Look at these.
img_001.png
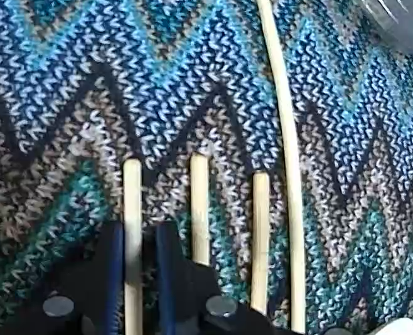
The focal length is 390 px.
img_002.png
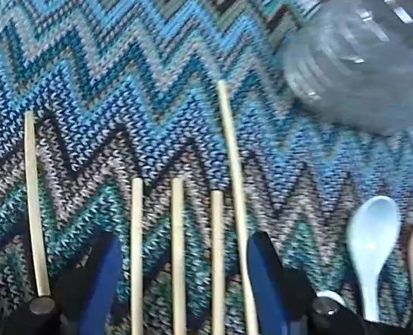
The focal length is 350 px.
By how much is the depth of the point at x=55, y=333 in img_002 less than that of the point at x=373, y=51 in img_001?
4.1 in
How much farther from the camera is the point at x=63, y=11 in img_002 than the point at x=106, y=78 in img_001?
3.1 in
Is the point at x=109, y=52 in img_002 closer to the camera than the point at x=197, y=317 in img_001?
No
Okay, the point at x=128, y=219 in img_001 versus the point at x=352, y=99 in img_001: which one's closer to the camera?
The point at x=128, y=219 in img_001
